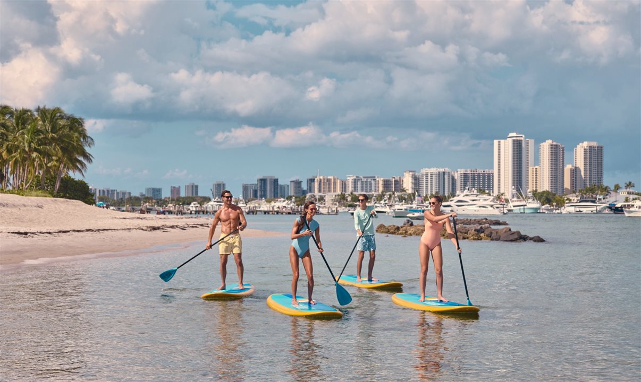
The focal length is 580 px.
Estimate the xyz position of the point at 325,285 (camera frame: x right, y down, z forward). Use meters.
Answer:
(0.16, 3.05, 18.59)

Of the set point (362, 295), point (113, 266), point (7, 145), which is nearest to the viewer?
point (362, 295)

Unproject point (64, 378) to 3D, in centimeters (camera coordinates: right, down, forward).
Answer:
(-356, 261, 802)

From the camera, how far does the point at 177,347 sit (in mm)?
10062

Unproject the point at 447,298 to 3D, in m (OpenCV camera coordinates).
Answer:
(3.54, 3.01, 16.08)

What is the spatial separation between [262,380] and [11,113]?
2997 inches

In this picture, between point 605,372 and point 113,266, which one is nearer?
point 605,372

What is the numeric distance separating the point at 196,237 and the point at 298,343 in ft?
122

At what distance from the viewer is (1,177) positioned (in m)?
70.9

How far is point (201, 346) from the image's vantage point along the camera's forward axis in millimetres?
10141

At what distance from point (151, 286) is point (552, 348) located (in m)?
12.0

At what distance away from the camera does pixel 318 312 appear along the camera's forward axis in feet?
40.9

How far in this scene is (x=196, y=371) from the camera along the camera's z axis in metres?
8.55

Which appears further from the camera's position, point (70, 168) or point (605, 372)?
point (70, 168)

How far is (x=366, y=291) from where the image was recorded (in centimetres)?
1717

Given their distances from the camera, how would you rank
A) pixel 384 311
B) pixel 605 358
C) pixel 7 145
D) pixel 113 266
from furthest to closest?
pixel 7 145, pixel 113 266, pixel 384 311, pixel 605 358

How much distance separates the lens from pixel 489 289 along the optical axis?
18.5 meters

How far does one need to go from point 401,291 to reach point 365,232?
2.13m

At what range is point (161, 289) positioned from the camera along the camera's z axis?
17391 millimetres

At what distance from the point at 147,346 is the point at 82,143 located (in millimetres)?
71263

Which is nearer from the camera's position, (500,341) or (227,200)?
(500,341)

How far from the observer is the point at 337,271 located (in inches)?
919

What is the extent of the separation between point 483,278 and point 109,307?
44.8ft
